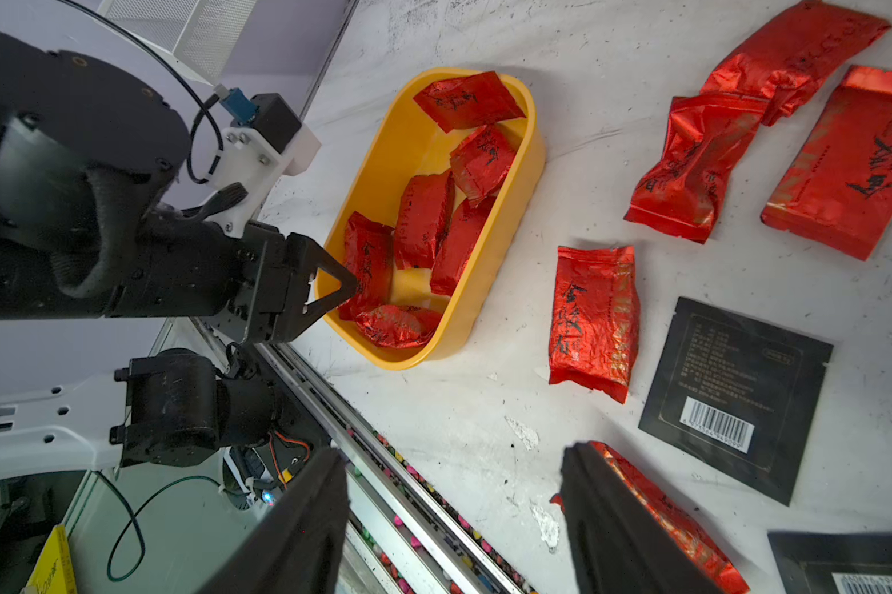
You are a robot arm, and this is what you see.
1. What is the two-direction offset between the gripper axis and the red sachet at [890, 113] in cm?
25.5 right / 5.3 up
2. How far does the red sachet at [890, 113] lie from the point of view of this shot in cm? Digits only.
22.4
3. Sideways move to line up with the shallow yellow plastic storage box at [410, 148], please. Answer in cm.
4.6 left
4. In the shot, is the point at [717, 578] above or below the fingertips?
below
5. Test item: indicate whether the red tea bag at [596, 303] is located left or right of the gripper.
right
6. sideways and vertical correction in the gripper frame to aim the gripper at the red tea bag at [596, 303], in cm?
10.1 right / 6.6 down
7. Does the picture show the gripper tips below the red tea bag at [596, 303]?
yes
